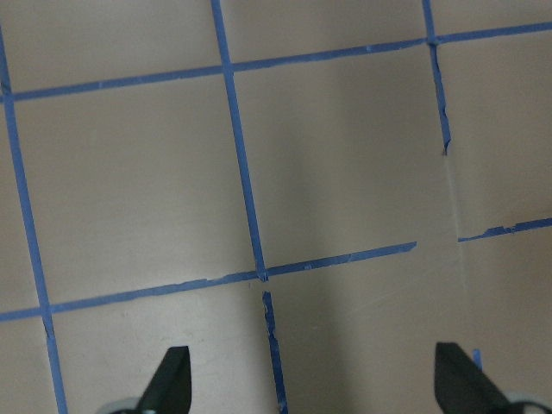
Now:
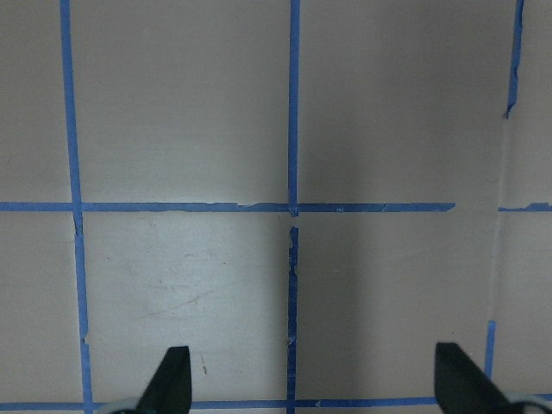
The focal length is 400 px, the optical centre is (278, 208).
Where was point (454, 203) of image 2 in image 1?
[415, 242]
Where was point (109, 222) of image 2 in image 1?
[80, 320]
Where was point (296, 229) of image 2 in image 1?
[268, 294]
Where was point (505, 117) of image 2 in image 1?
[445, 155]
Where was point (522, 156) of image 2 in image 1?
[468, 187]
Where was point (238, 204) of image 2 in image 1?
[207, 280]
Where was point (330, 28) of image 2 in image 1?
[267, 100]
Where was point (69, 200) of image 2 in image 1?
[36, 305]
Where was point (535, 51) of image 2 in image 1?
[458, 91]
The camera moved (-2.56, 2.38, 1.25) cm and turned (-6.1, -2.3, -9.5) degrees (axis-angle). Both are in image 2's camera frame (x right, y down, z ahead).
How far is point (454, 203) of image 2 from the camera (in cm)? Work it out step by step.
Same point in image 1: (415, 242)
Lens distortion: small
With the camera's turn undone = (415, 242) rotated by (6.1, 2.3, 9.5) degrees = (428, 223)
Disparity in x = 428 - 454 = -26 px
Pixels from centre = 428 - 278 = 150 px
Depth = (focal length * move right - pixels from centre * move ahead) / disparity = (400 * (-2.56) - 150 * 1.25) / (-26) = (-1024 - 187.5) / (-26) = -1211.5 / (-26) = 46.6 cm
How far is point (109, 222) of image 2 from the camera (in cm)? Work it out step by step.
Same point in image 1: (80, 320)
Lens distortion: small
With the camera's turn undone = (80, 320) rotated by (6.1, 2.3, 9.5) degrees = (91, 242)
Disparity in y = 242 - 222 = 20 px
Pixels from centre = 242 - 208 = 34 px
Depth = (focal length * move down - pixels from centre * move ahead) / disparity = (400 * 2.38 - 34 * 1.25) / 20 = (952 - 42.5) / 20 = 909.5 / 20 = 45.5 cm
